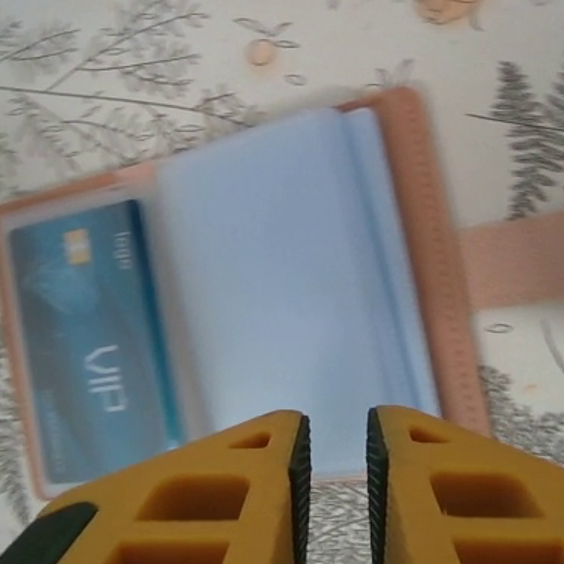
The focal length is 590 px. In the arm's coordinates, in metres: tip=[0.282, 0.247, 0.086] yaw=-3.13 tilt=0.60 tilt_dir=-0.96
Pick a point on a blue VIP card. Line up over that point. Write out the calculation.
Blue VIP card: pixel (96, 344)
Spot straight below the gripper: (428, 360)
Gap right in the image ~ -0.107 m
Gap up in the image ~ -0.002 m
Image right, in the arm's axes = (cos(yaw), sin(yaw)) = (cos(-3.13), sin(-3.13)) = (-1.000, -0.012)
Image up, in the arm's axes = (-sin(yaw), cos(yaw)) = (0.012, -1.000)
Move = gap right * image right + gap up * image up = -0.107 * (-1.000, -0.012) + (-0.002) * (0.012, -1.000) = (0.107, 0.003) m
Target = tip + move = (0.282, 0.247) + (0.107, 0.003) = (0.389, 0.250) m
Length of the move = sqrt(0.107**2 + 0.003**2) = 0.107 m
Lined up before the move (within 0.02 m)? 0.107 >= 0.02, so no
